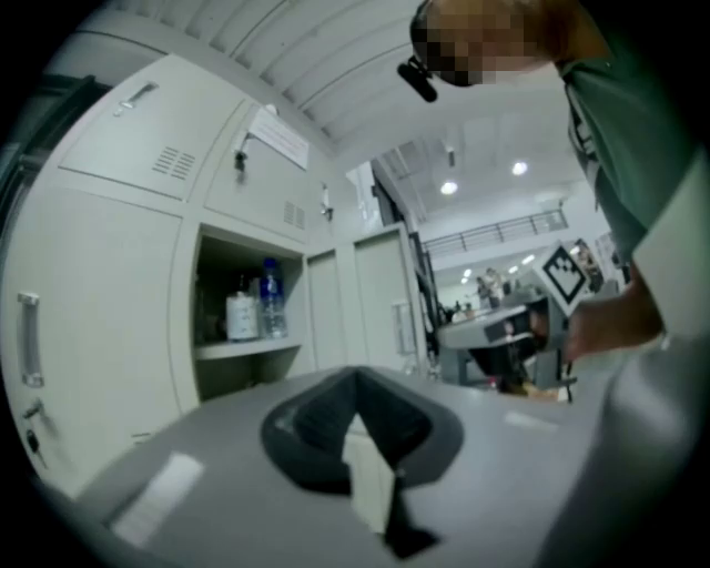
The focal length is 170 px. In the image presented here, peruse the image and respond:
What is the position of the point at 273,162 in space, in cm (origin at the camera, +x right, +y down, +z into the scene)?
(-21.9, -32.7, 36.2)

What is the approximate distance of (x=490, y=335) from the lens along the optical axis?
0.460 feet

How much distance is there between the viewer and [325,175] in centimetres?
55.6

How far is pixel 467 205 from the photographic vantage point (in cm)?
523.9

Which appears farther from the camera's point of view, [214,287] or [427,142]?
[427,142]

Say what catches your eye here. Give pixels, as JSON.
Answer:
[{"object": "handle", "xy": [29, 340]}]

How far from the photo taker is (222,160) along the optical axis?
0.795ft

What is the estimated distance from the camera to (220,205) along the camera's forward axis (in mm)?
244

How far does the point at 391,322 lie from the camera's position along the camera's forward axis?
1.025 ft

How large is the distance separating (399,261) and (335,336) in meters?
0.227

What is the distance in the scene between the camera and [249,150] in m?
0.295

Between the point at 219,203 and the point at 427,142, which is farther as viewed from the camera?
the point at 427,142

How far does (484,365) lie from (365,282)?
25.0cm

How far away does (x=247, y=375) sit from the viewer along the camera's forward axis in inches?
19.44

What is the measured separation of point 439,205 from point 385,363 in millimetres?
7176

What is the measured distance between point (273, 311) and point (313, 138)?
162.7 centimetres

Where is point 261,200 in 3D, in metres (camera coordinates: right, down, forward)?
(-0.212, -0.190, 0.325)

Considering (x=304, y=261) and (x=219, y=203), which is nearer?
(x=219, y=203)
